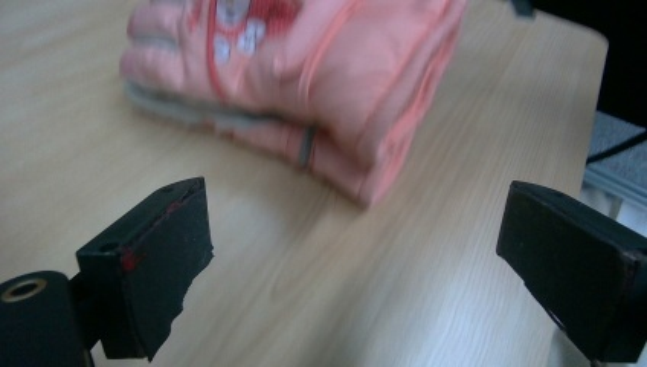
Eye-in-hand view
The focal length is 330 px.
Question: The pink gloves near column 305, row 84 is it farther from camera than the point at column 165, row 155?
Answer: no

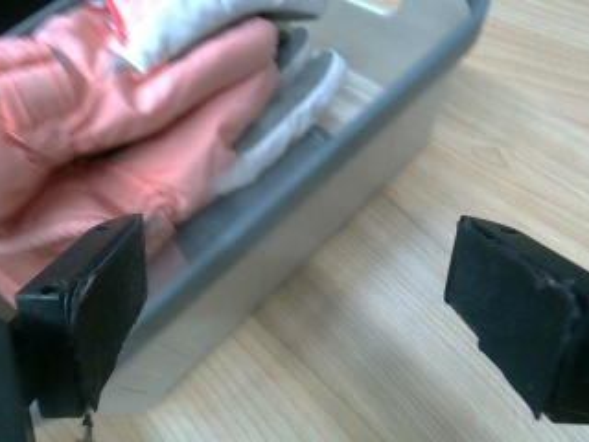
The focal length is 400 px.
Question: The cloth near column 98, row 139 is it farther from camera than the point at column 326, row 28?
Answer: no

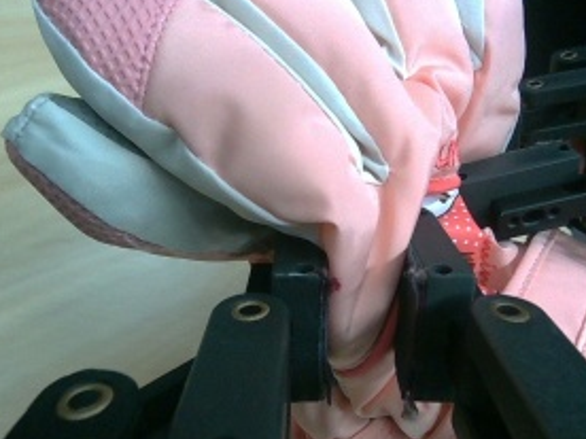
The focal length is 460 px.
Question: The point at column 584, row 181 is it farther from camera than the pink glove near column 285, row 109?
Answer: yes

